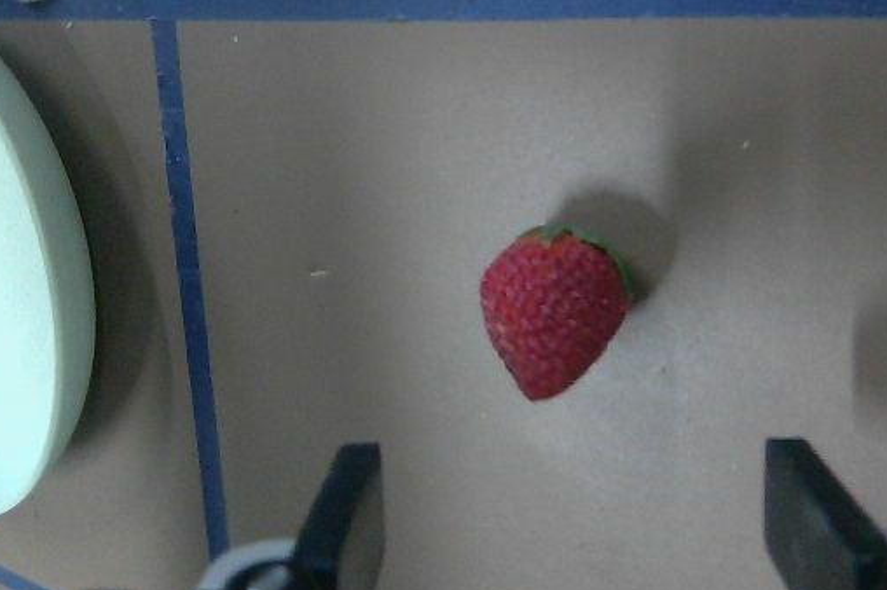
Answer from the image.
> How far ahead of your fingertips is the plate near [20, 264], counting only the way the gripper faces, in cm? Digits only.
10.7
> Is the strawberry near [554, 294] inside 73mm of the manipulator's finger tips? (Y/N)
Y
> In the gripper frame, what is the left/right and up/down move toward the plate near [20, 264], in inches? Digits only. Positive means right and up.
(-6.9, 0.8)
